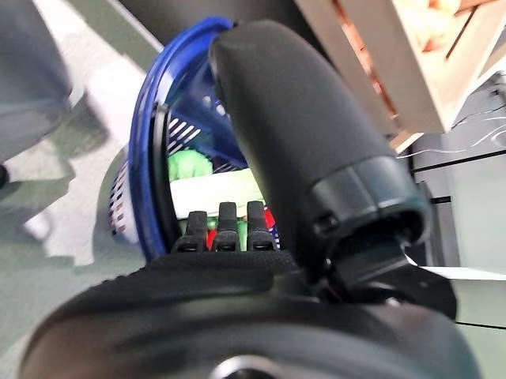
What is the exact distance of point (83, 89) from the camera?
1.270 ft

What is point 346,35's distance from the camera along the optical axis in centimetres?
35.1

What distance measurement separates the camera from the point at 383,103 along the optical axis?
1.311ft

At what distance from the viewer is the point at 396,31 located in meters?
0.295

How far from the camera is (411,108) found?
1.192ft

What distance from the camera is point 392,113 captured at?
15.80 inches

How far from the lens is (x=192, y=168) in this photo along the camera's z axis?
476mm

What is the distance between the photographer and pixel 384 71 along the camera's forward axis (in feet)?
1.153

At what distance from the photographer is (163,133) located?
19.9cm
